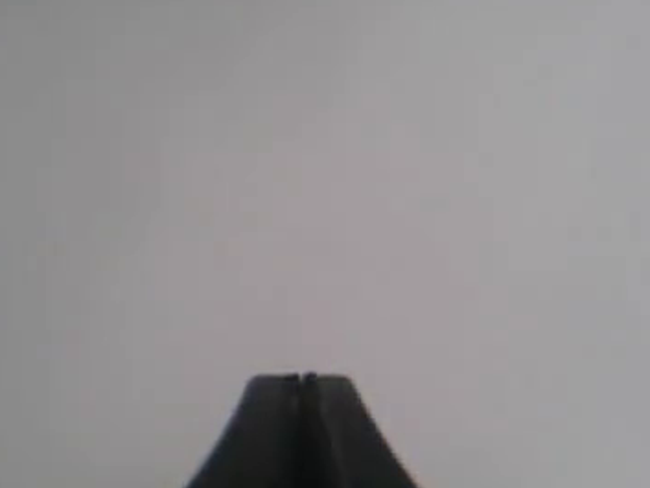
Please report the distance between the lens and point (626, 304).
Options: 65.2 cm | 31.9 cm
65.2 cm

Estimate the distance that separates point (626, 304) and point (490, 174).
Options: 8.2 cm | 13.9 cm
13.9 cm

Answer this for the image: point (264, 457) closer to the camera than point (365, 308)?
Options: Yes | No
Yes

Please determine how far apart point (264, 457) and point (273, 10) are.
Options: 101.5 cm | 49.9 cm | 144.7 cm | 71.2 cm
49.9 cm

How far away does point (273, 10) sit from the point where this was shot?
Options: 25.7 cm | 11.8 cm | 123.0 cm | 56.2 cm
56.2 cm

